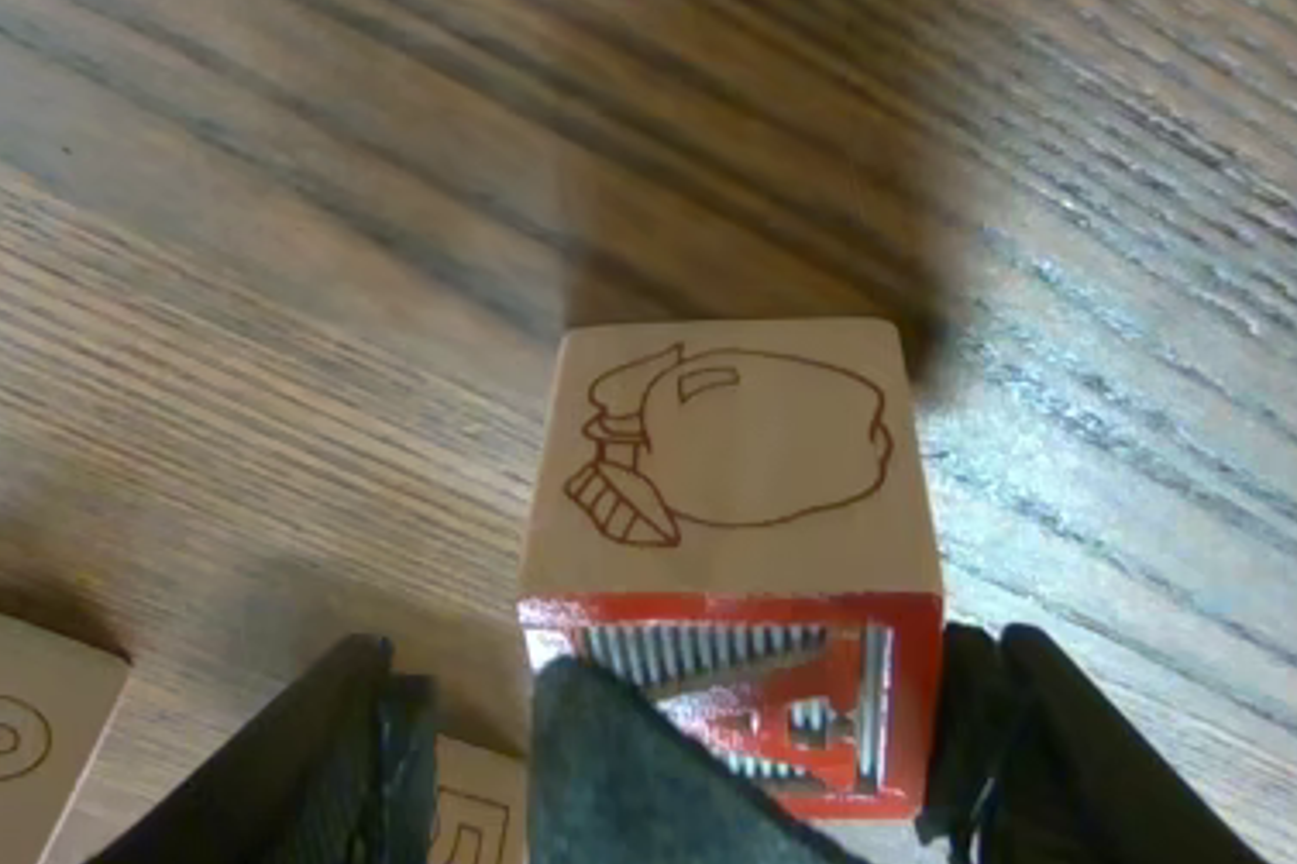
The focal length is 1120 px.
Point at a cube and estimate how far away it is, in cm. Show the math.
Position in the image: (731, 566)
Edges: (524, 567), (937, 567)
Apparent span = 937 - 524 = 413 px
Actual span ≈ 2.9 cm
Depth = focal length × actual span / apparent span = 1120 × 2.9 / 413 = 7.9 cm
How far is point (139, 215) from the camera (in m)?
0.100
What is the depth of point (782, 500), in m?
0.083
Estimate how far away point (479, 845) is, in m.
0.138
